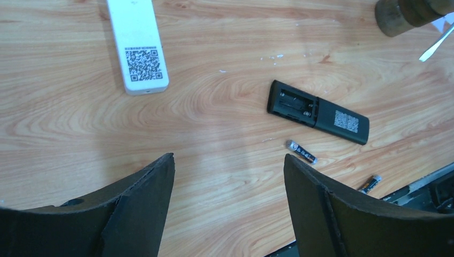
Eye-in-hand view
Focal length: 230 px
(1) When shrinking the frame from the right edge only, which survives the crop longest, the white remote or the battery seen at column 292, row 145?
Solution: the white remote
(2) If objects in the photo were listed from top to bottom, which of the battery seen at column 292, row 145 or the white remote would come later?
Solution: the battery
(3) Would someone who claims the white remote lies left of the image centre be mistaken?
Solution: no
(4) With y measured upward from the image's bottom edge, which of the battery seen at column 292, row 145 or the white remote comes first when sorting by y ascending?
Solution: the battery
